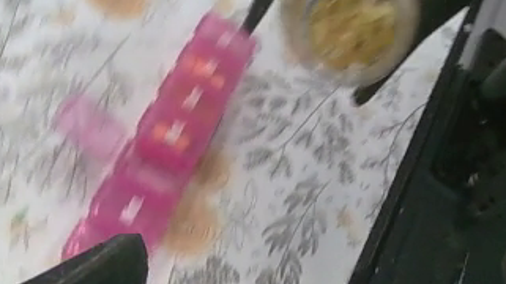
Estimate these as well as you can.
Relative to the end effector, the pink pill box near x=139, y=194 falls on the left.
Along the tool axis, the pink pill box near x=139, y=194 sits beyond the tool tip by 125 mm.
